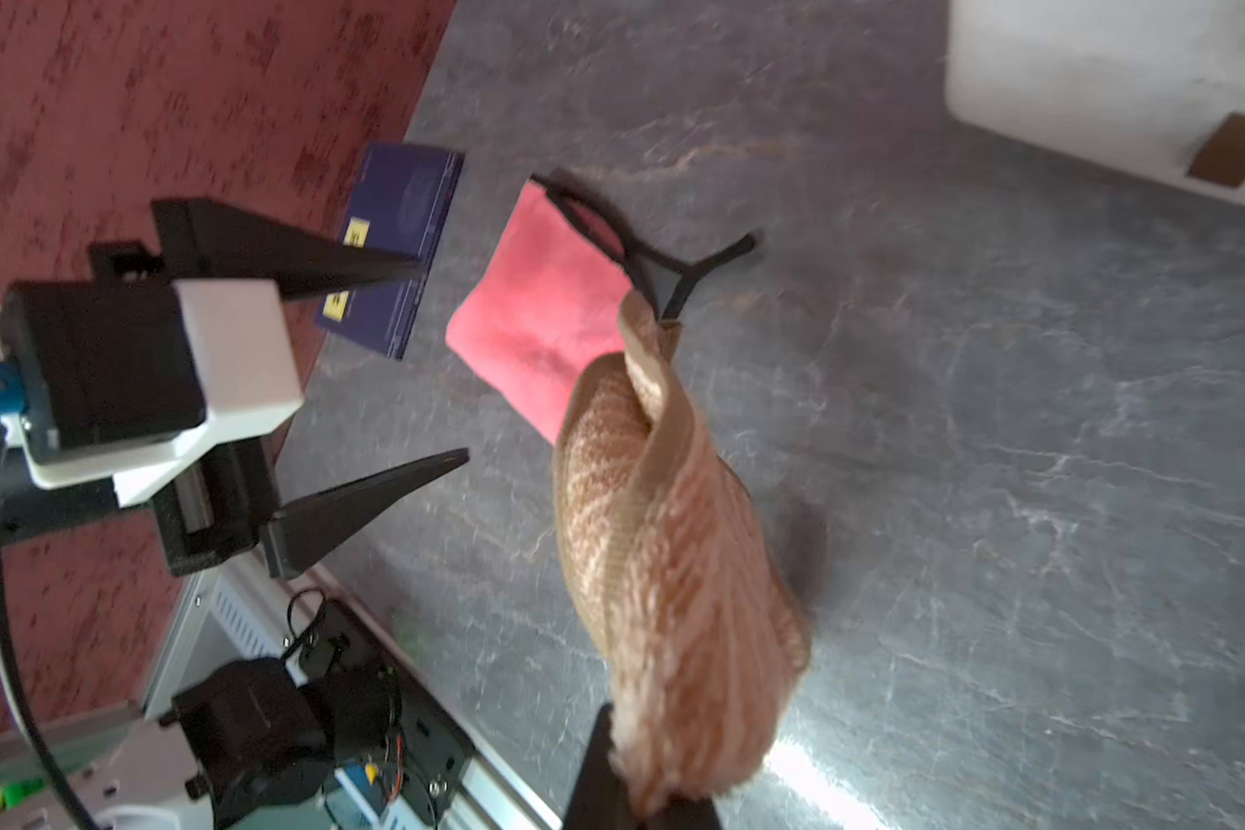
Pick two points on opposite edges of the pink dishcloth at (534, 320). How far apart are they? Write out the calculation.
True size ≈ 12.6 cm
Edges: (488, 383), (591, 243)
Apparent size = sqrt((591 - 488)^2 + (383 - 243)^2) = 174 px
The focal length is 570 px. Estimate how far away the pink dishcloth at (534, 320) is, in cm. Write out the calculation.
Depth = focal length * true size / apparent size = 570 * 12.6 / 174 = 41.3 cm
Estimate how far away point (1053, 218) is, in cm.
31.1
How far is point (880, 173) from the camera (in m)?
0.35
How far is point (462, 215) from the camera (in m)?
0.51
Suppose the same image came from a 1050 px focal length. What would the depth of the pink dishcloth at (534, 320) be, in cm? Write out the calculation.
Depth = focal length * true size / apparent size = 1050 * 12.6 / 174 = 76.0 cm
